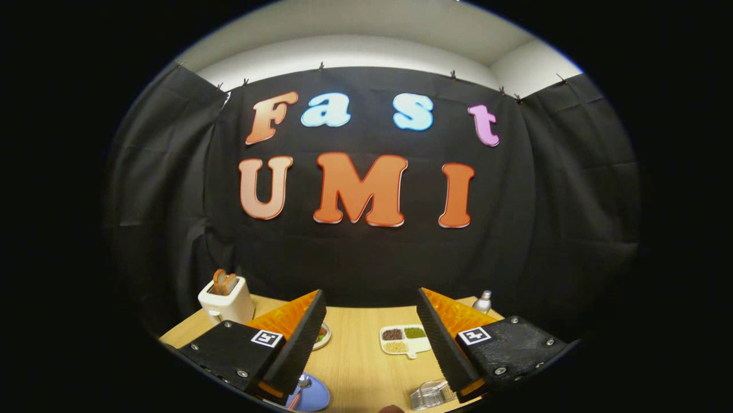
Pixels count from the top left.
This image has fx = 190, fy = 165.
Of the two, the small bottle at (483,300) and the black cloth wall at (366,258), the one nearest the camera is the small bottle.
Looking through the camera, the white three-section dish at (406,339) is about 0.43 m away.
The white toaster at (227,299) has a depth from the camera of 0.36 m.
Relative to the camera, the spot at (525,205) is deeper than the spot at (343,350) by 0.35 m.
Along the camera's viewing axis, the spot at (419,106) is 0.70 m out.
From the viewpoint of this photo, the spot at (474,129) is 0.71 m away.
The camera sees the spot at (532,230) at a depth of 0.73 m.
From the viewpoint of this photo, the spot at (225,199) is 0.72 m away.
